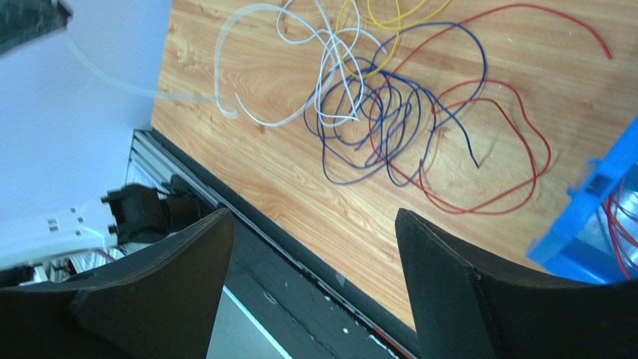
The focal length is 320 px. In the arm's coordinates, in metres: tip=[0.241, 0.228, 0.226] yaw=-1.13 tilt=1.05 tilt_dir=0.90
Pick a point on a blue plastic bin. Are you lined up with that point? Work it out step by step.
Blue plastic bin: pixel (588, 256)
Spot straight below the gripper: (448, 195)
Gap right in the picture ≈ 0.105 m
Gap up in the picture ≈ -0.040 m
Picture right, in the arm's axes = (cos(yaw), sin(yaw)) = (cos(-1.13), sin(-1.13)) = (0.427, -0.904)
Picture up, in the arm's axes = (-sin(yaw), cos(yaw)) = (0.904, 0.427)
Move = gap right × picture right + gap up × picture up = 0.105 × (0.427, -0.904) + (-0.040) × (0.904, 0.427) = (0.009, -0.112) m
Target = tip + move = (0.241, 0.228) + (0.009, -0.112) = (0.250, 0.116) m
Length of the move = √(0.009² + (-0.112)²) = 0.112 m
Lined up (within 0.02 m)? 0.112 ≥ 0.02, so no
